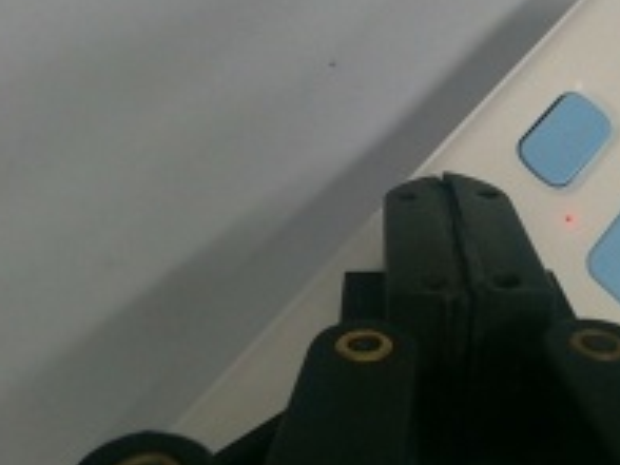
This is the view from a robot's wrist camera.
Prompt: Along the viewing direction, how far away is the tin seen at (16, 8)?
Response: not found

Prompt: Is the blue switch seen at (564, 137) or the surface at (517, 260) the nearer one?
Response: the surface at (517, 260)

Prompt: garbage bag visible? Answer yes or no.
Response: no

